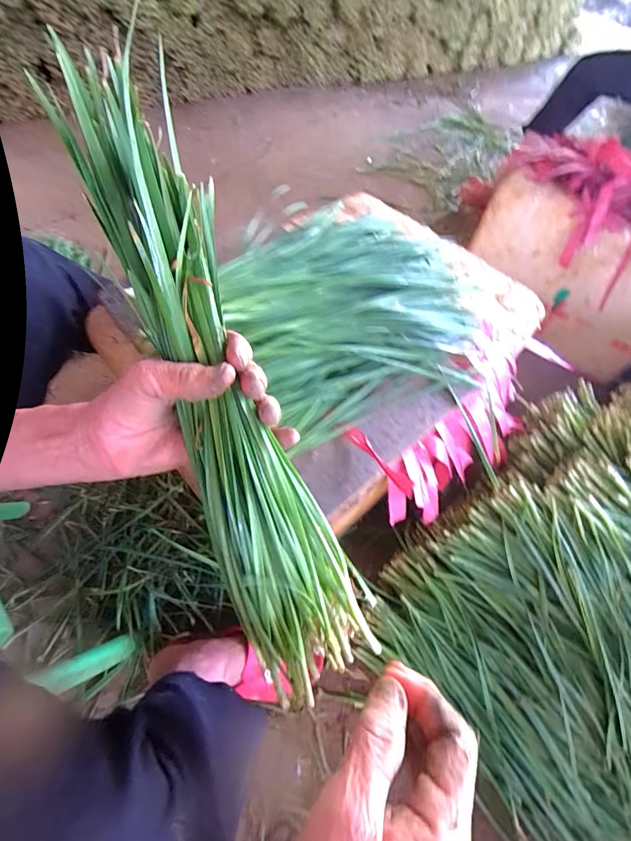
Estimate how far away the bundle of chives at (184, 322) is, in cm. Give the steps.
Endpoints: (49, 26), (310, 701)
Physical size: about 45.4 cm
Apparent size = sqrt((310 - 49)^2 + (701 - 26)^2) = 724 px
Focal length: about 370 px
Depth = focal length * physical size / apparent size = 370 * 45.4 / 724 = 23.2 cm
